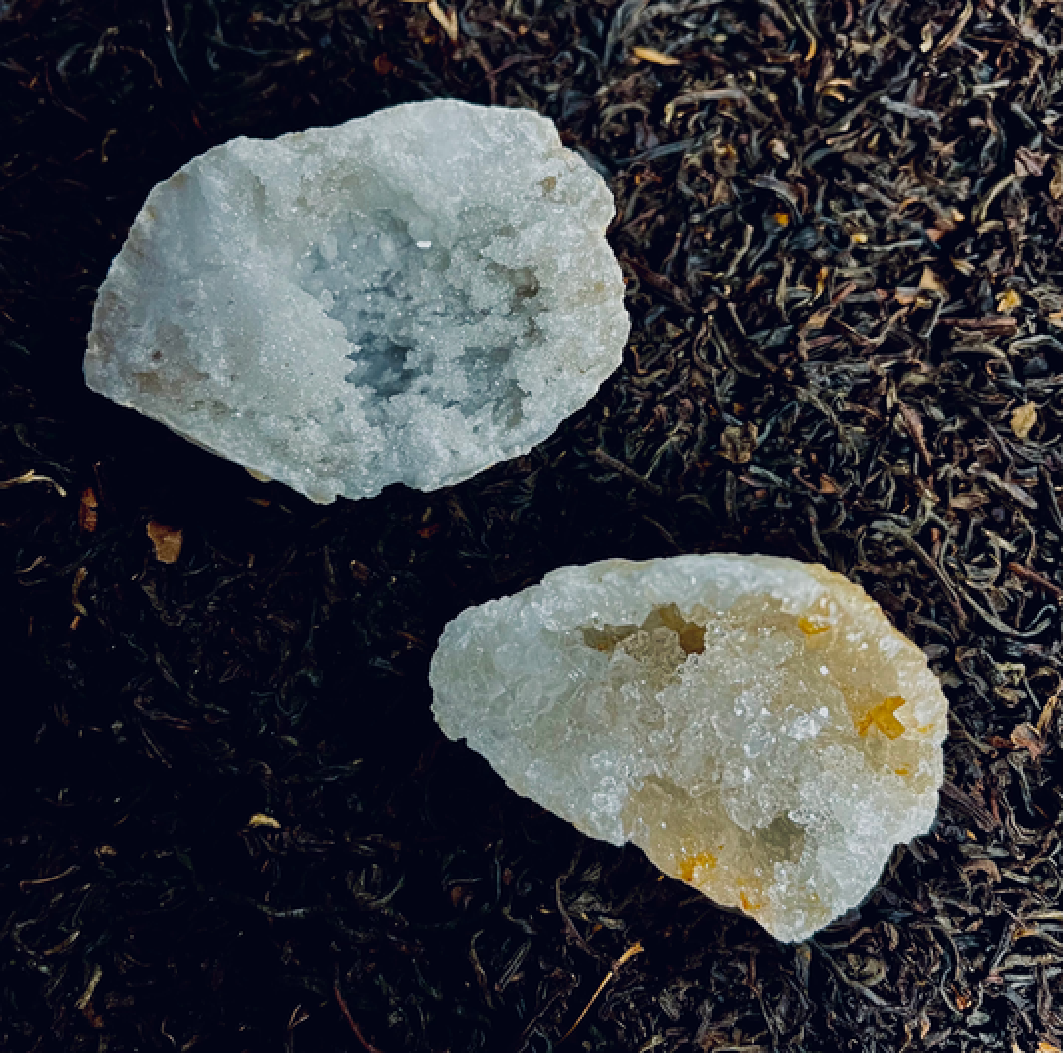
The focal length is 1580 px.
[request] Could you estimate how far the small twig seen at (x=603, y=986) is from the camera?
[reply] about 20.2 centimeters
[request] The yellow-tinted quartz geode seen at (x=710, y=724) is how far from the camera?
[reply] about 18.6 centimeters
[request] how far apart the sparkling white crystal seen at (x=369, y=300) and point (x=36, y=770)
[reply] about 7.3 centimeters
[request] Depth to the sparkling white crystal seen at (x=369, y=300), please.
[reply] about 19.1 centimeters
